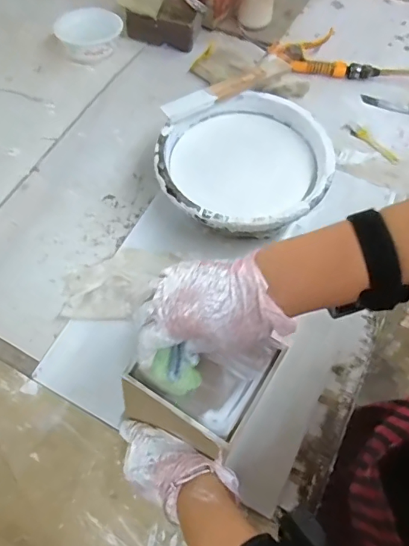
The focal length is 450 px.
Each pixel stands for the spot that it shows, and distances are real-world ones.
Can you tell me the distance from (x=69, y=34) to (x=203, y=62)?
0.227 m

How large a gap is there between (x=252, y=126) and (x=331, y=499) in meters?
0.490

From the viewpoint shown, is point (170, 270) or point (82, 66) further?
point (82, 66)

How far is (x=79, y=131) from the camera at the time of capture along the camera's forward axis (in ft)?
2.273

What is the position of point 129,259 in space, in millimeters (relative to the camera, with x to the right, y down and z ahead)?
(-98, -18, 582)

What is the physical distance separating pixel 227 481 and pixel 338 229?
9.36 inches

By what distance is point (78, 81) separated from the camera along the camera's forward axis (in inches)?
29.33

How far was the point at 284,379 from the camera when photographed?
52.9 cm

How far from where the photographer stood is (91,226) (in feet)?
2.040

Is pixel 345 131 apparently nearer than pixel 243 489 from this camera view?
No

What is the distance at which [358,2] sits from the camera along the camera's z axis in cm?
89.5

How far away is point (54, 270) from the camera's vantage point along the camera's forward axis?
590 mm

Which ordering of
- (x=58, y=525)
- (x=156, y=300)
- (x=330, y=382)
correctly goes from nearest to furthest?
(x=156, y=300), (x=58, y=525), (x=330, y=382)

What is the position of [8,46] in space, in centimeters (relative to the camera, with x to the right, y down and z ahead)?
(-34.7, -40.1, 77.2)

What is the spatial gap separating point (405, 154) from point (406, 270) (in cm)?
44.0

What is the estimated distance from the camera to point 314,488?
48.3 cm

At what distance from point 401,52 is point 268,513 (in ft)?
2.599

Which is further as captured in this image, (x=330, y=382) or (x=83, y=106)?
(x=83, y=106)

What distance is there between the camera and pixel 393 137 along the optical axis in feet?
2.326

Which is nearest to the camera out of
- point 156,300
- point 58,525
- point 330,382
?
point 156,300

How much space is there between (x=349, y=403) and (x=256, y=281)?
0.259 meters

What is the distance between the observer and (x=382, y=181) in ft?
2.189

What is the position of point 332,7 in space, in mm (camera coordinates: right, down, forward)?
(251, -520, 880)
